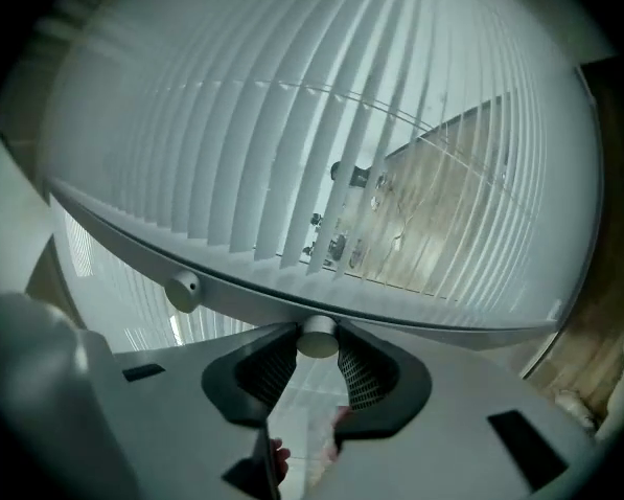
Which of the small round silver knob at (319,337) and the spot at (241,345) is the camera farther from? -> The small round silver knob at (319,337) is further.
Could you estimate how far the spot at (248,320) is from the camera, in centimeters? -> 12 cm or so.
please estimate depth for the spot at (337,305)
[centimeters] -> Depth: 12 cm.
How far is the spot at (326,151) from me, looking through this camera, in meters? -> Roughly 0.09 m.
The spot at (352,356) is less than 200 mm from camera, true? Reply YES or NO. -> YES
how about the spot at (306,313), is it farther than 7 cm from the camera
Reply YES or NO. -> YES
